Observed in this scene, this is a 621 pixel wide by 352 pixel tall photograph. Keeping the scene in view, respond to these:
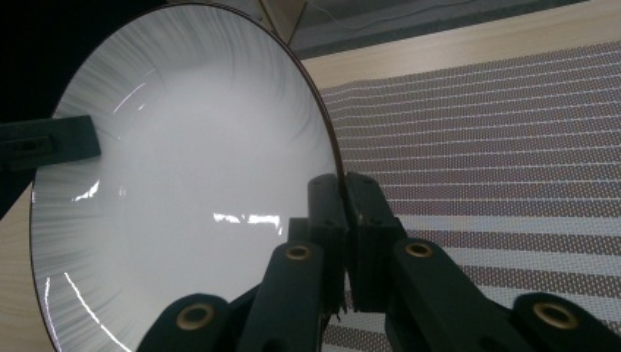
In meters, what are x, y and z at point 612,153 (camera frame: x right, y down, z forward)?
(0.194, -0.014, 0.203)

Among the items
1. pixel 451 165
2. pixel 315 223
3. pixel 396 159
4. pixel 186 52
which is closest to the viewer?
pixel 315 223

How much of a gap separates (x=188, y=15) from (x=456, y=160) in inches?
7.95

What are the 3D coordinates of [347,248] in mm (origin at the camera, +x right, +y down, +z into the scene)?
(10, 19, 85)

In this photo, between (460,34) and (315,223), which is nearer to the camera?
(315,223)

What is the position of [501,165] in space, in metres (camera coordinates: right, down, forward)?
(0.137, -0.008, 0.226)

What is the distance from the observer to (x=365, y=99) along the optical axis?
0.316m

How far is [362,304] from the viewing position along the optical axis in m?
0.077

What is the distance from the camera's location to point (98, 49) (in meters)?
0.162

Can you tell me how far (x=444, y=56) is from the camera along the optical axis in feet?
1.019

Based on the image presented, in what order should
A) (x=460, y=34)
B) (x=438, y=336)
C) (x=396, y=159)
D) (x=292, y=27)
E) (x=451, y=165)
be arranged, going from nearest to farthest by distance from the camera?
(x=438, y=336) → (x=451, y=165) → (x=396, y=159) → (x=460, y=34) → (x=292, y=27)

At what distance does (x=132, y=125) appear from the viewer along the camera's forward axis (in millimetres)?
180

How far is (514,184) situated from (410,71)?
154 millimetres

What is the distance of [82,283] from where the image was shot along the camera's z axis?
0.579 ft

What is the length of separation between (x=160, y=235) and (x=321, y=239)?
13.8 cm

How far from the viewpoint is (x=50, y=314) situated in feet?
0.550

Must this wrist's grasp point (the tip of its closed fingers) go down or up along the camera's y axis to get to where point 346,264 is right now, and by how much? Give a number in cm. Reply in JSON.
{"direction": "down", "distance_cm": 1.7}

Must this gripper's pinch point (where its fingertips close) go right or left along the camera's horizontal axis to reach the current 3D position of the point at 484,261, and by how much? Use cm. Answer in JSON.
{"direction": "right", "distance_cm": 9.8}

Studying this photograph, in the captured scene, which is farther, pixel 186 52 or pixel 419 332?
pixel 186 52

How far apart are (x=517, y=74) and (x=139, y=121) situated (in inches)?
11.41

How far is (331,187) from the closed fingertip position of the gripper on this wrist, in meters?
0.014

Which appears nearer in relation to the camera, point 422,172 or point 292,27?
point 422,172

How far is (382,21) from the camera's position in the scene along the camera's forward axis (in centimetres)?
153.3

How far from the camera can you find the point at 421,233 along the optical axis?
21.9 cm

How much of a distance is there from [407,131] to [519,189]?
96mm

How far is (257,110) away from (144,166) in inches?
3.13

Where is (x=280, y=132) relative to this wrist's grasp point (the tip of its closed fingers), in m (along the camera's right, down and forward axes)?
(-0.022, -0.026, 0.035)
